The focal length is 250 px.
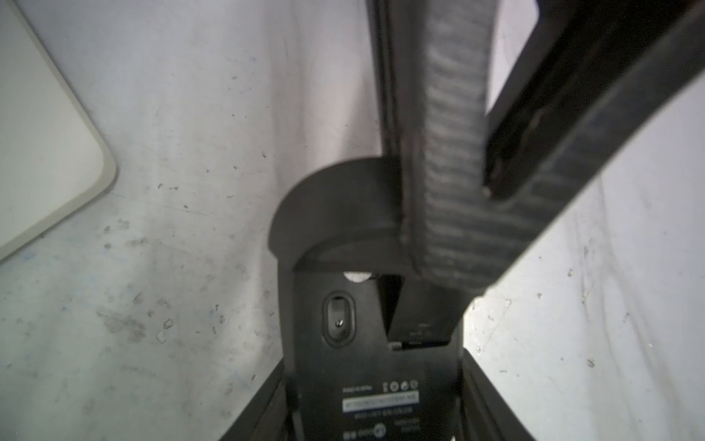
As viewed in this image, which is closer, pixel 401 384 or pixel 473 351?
pixel 401 384

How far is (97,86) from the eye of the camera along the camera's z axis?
98mm

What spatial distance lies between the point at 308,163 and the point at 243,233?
37 mm

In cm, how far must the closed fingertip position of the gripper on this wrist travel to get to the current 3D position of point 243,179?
8.1

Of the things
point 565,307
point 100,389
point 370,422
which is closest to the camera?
point 370,422

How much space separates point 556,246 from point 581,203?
0.024 meters

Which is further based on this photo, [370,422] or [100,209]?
[100,209]

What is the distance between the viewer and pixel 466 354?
0.083m

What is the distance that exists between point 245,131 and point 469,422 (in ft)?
0.405

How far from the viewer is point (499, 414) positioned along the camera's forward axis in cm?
6.3

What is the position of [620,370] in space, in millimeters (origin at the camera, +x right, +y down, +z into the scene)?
(114, 62, 108)

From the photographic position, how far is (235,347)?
0.093 metres

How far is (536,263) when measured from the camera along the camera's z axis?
0.360 ft

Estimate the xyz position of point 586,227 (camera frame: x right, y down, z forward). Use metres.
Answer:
(0.105, 0.003, 0.114)

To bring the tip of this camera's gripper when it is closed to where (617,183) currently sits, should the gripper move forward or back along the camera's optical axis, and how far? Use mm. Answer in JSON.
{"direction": "forward", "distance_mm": 23}

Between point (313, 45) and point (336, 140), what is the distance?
4.2 centimetres

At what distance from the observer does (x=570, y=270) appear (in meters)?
0.111

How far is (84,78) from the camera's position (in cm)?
9.8

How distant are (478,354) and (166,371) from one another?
12.0cm

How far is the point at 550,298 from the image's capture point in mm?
109

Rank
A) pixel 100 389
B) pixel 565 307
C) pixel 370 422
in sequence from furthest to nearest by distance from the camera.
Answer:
1. pixel 565 307
2. pixel 100 389
3. pixel 370 422

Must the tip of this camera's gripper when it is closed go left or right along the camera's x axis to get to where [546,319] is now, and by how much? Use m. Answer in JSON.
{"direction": "right", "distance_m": 0.081}

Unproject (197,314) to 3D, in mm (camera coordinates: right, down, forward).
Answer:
(-61, 33, 93)

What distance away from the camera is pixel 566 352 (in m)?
0.106

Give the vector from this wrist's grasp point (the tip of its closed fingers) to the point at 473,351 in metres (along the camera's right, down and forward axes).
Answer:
(0.046, 0.000, 0.006)

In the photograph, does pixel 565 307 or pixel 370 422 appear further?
pixel 565 307

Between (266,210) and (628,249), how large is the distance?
0.165 meters
